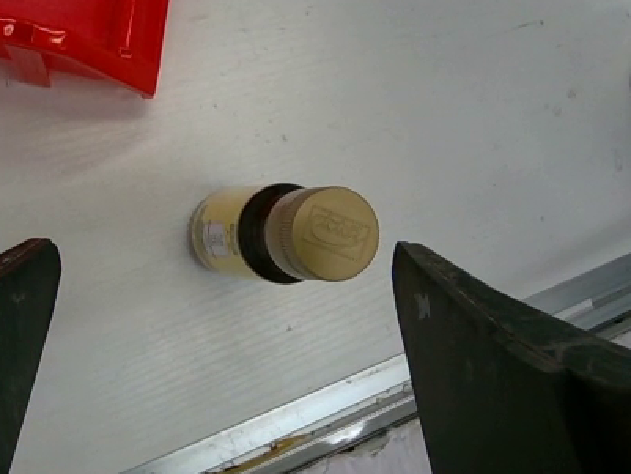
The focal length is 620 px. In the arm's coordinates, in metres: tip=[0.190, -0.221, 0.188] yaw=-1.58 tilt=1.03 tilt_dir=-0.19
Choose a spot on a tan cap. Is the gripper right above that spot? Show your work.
Tan cap: pixel (321, 227)
Where the gripper would land: (142, 257)
Offset right in the image: about 0.034 m
Offset up in the image: about 0.008 m
Image right, in the arm's axes = (cos(yaw), sin(yaw)) = (cos(-1.58), sin(-1.58)) = (-0.009, -1.000)
Image up, in the arm's axes = (-sin(yaw), cos(yaw)) = (1.000, -0.009)
Move = offset right * image right + offset up * image up = 0.034 * (-0.009, -1.000) + 0.008 * (1.000, -0.009) = (0.008, -0.034) m
New position = tip + move = (0.190, -0.221) + (0.008, -0.034) = (0.198, -0.255) m
Distance to move = sqrt(0.008^2 + (-0.034)^2) = 0.035 m
Lined up (within 0.02 m)? 0.035 >= 0.02, so no
